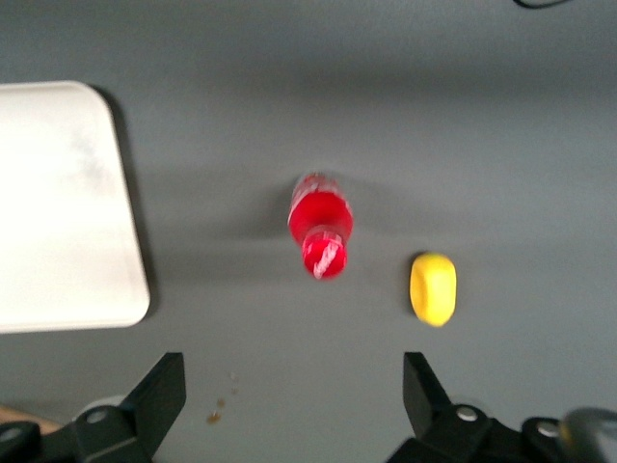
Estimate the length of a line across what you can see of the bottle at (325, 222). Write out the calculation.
Real size ≈ 4.8 cm
Edges: (293, 237), (351, 212)
Apparent size = √((351 - 293)² + (237 - 212)²) = 63 px
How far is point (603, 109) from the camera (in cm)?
37.4
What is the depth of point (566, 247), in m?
0.420
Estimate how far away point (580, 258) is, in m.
0.425
